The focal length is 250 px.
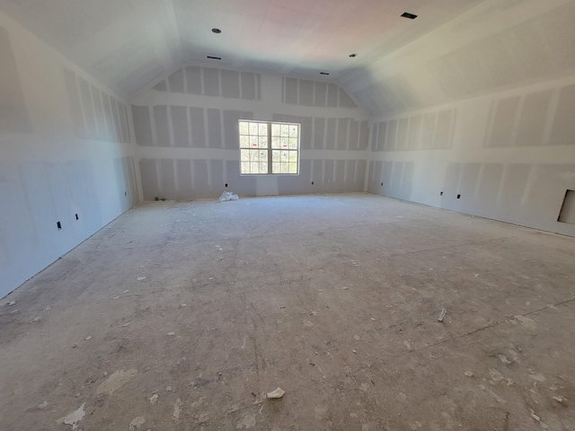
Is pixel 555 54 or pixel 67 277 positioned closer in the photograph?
pixel 67 277

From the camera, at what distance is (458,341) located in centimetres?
165

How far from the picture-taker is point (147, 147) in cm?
624

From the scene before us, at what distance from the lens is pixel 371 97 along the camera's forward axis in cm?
732

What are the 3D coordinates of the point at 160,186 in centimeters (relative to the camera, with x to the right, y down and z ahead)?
(-336, -77, 651)

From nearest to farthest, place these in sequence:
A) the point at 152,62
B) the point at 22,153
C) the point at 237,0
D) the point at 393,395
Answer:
the point at 393,395, the point at 22,153, the point at 237,0, the point at 152,62

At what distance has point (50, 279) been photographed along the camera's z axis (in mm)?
2428

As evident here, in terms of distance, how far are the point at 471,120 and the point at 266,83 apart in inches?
199

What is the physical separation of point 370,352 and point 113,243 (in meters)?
3.48

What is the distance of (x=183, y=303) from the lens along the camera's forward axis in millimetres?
2039

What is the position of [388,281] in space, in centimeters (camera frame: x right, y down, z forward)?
(100, 65, 244)

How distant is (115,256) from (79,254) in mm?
485

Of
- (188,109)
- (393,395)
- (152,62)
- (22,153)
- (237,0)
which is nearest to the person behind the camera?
(393,395)

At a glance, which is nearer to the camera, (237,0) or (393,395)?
(393,395)

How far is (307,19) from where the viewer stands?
4.08 meters

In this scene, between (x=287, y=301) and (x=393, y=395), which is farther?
(x=287, y=301)

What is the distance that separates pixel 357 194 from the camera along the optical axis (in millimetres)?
8172

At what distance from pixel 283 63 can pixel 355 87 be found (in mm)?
2494

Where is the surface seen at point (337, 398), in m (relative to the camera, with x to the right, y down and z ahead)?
(0.25, 0.93, 1.25)

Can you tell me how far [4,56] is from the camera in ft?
7.43

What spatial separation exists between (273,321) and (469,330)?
4.60 feet

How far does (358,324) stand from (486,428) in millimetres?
805

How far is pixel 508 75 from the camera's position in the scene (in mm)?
4379
